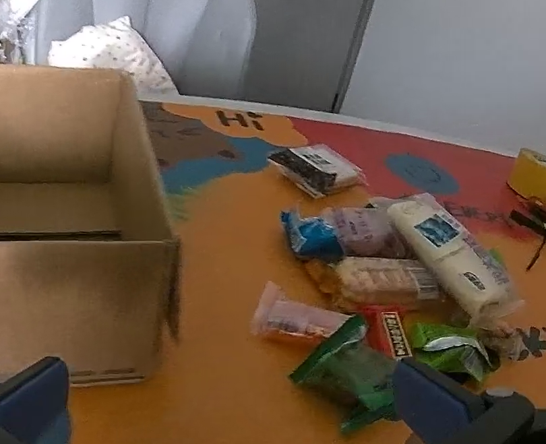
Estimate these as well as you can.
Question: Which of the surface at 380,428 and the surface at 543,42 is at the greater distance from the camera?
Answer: the surface at 543,42

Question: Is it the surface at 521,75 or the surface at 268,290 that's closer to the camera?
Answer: the surface at 268,290

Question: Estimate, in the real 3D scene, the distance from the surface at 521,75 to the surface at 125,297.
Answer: ~131.8 centimeters

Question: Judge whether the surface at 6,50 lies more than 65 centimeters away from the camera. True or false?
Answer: true

